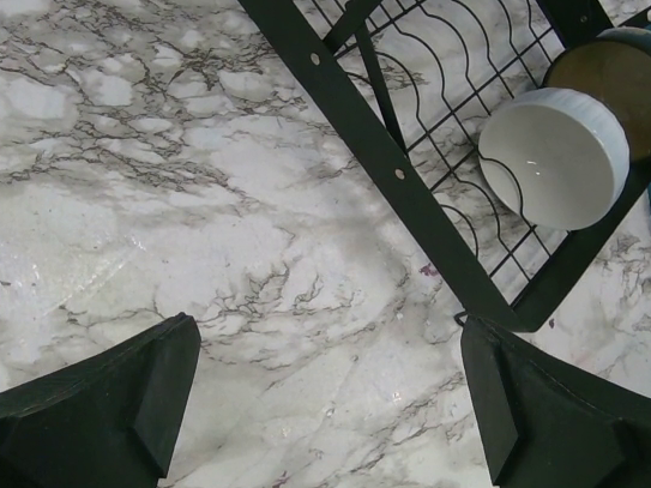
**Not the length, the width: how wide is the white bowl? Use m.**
0.112

